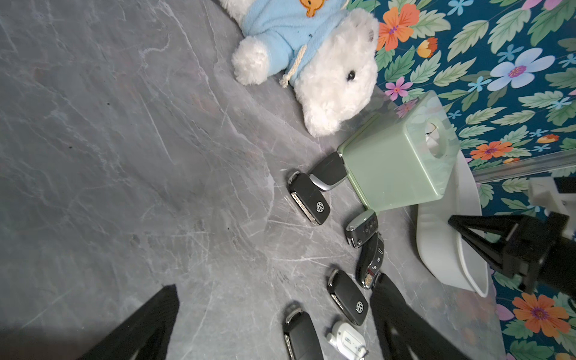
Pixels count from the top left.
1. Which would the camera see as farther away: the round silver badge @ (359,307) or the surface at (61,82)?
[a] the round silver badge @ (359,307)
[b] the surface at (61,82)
[a]
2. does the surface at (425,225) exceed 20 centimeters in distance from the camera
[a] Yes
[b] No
[a]
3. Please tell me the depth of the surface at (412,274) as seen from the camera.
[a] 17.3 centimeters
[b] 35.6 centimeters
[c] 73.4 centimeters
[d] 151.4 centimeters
[b]
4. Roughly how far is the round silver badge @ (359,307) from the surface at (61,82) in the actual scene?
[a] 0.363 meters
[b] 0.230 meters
[a]
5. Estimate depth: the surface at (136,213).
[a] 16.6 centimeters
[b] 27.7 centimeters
[a]
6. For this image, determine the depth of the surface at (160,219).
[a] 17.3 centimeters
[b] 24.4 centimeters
[a]
